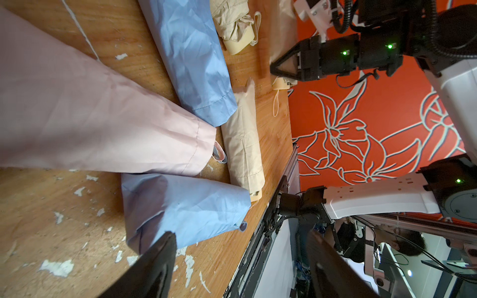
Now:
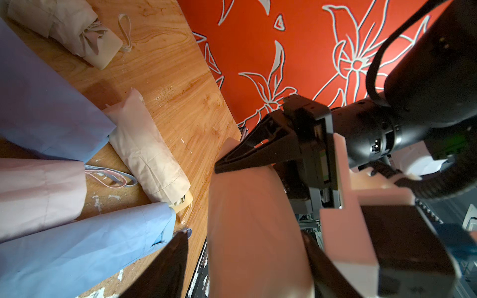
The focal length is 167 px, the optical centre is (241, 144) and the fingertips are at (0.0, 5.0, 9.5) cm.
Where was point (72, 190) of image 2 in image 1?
[206, 149]
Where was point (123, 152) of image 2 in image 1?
[230, 131]
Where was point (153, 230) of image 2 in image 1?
[239, 211]
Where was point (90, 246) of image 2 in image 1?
[210, 204]
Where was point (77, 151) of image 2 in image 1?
[217, 118]
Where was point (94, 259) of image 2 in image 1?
[210, 217]
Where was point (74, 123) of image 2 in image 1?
[222, 94]
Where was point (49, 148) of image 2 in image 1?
[201, 108]
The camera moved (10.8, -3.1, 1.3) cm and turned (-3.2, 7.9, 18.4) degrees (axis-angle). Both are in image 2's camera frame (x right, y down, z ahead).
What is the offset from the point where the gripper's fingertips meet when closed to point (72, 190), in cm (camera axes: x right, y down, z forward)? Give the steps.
In image 1: (206, 149)
Lens distortion: small
With the camera's turn undone = (206, 149) rotated by (3.2, -7.9, -18.4) degrees = (184, 155)
Shift in x = 184 - 72 = 112 px
Pixels from centre = 184 - 241 = -57 px
Depth = (focal length × move right - pixels from centre × move ahead) / shift = (167 × 10.8 - (-57) × 1.3) / 112 = (1803.6 - (-74.1)) / 112 = 1877.7 / 112 = 16.8 cm
Right of the camera ≈ -17.0 cm
Down from the camera ≈ 4.3 cm
Offset = (right, down, depth) - fingertips = (-17.0, 4.3, 16.8) - (0.0, 5.0, 9.5) = (-17.0, -0.7, 7.3) cm
If I closed now, would that point be between the fingertips? no
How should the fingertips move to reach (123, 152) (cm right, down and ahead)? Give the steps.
In image 1: (230, 131)
Lens distortion: small
With the camera's turn undone = (230, 131) rotated by (3.2, -7.9, -18.4) degrees = (202, 129)
Shift in x = 202 - 123 = 79 px
Pixels from centre = 202 - 241 = -39 px
Depth = (focal length × move right - pixels from centre × move ahead) / shift = (167 × 10.8 - (-39) × 1.3) / 79 = (1803.6 - (-50.7)) / 79 = 1854.3 / 79 = 23.5 cm
Right of the camera = (x - centre x) × depth / focal length = (123 - 241) × 23.5 / 167 = -16.6 cm
Down from the camera = (y - centre y) × depth / focal length = (152 - 144) × 23.5 / 167 = 1.1 cm
Offset = (right, down, depth) - fingertips = (-16.6, 1.1, 23.5) - (0.0, 5.0, 9.5) = (-16.6, -3.9, 14.0) cm
If I closed now, would that point be between the fingertips? no
